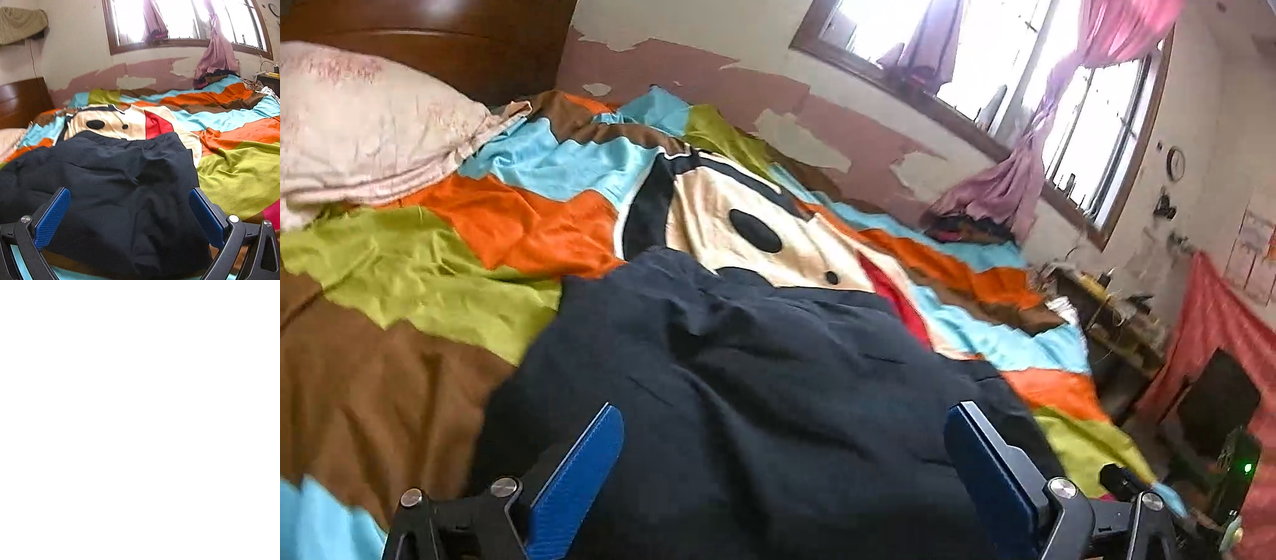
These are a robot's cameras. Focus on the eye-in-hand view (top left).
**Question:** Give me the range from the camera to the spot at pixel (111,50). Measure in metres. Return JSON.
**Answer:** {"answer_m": 1.175}

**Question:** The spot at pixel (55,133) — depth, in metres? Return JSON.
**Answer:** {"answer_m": 0.645}

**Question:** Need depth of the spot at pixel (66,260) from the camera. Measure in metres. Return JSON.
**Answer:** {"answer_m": 0.117}

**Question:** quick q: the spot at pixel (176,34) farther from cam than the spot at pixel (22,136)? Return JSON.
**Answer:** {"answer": true}

